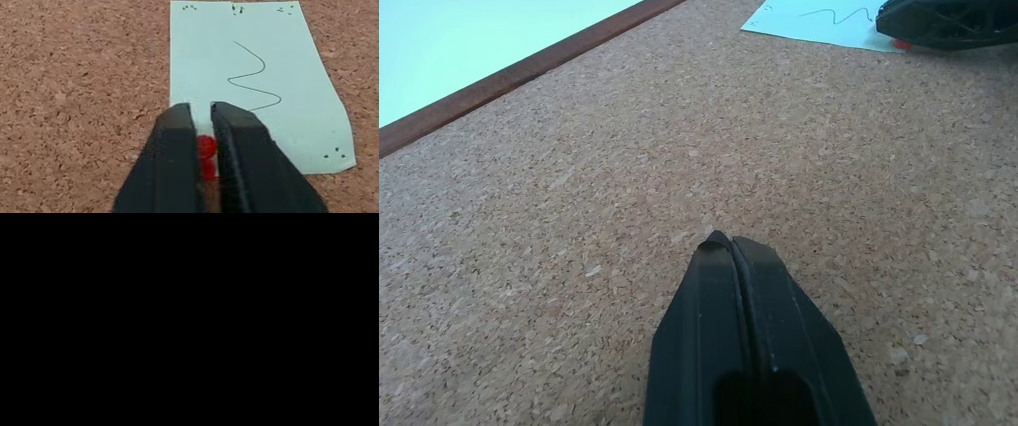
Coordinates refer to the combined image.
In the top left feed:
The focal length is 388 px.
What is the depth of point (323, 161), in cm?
10.7
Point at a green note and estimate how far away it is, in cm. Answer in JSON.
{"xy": [257, 81], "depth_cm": 12.6}
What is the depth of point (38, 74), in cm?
12.6
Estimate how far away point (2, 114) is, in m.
0.115
